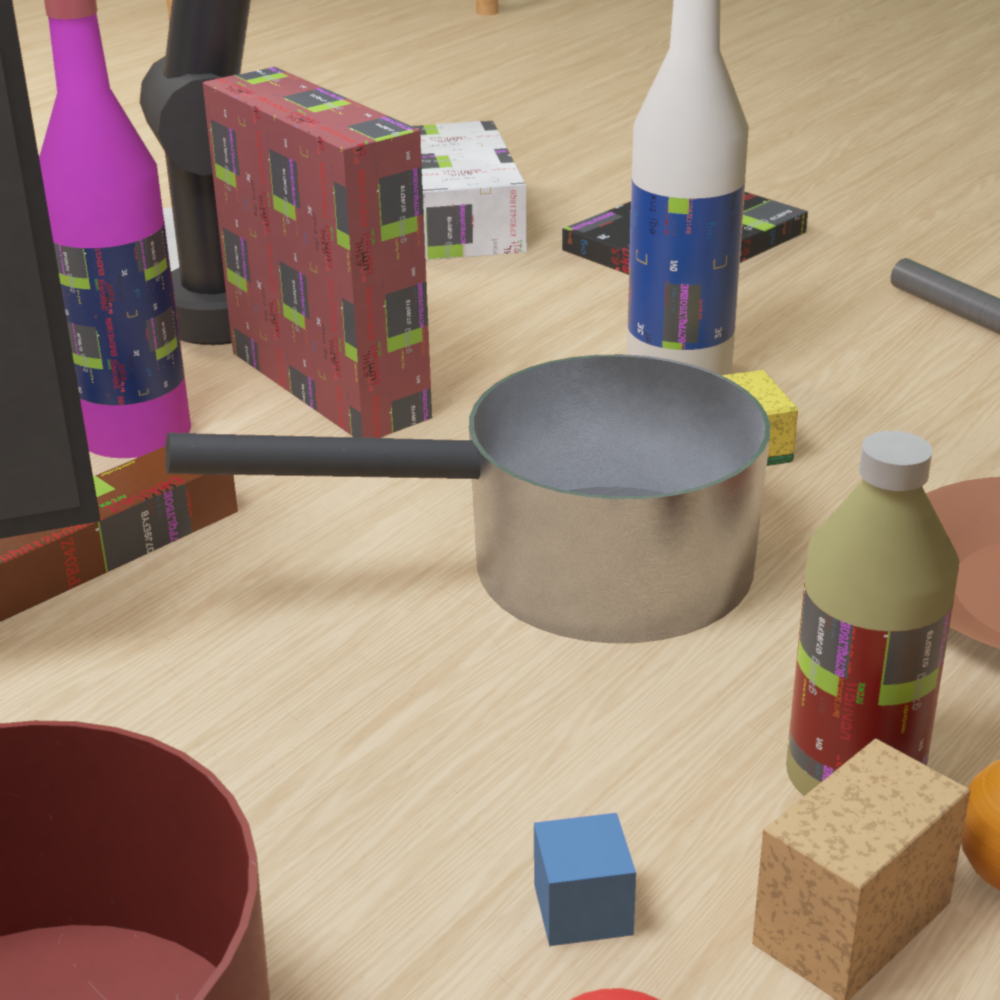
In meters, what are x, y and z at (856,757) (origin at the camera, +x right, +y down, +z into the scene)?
(0.155, 0.112, 0.702)

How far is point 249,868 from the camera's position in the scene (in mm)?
584

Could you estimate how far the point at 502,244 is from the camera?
4.441ft

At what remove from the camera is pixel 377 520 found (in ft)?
3.29

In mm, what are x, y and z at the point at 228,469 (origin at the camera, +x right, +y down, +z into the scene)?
(-143, -16, 848)

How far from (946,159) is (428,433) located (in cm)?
71.1

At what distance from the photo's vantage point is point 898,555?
2.298ft

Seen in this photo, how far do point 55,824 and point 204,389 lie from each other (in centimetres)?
52.2

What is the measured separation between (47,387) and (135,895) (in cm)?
25.3

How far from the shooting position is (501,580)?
2.978ft

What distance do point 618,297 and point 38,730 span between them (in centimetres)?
73.1

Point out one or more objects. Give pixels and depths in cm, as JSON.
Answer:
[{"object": "box", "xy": [470, 192], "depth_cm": 132.5}, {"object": "block", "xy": [584, 879], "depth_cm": 68.4}]

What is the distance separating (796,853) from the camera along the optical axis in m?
0.66

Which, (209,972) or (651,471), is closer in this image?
(209,972)

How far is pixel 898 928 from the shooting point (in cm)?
68.3

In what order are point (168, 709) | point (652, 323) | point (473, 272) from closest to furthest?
point (168, 709)
point (652, 323)
point (473, 272)

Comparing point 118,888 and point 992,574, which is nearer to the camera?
point 118,888

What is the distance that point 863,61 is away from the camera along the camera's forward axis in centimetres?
181.9
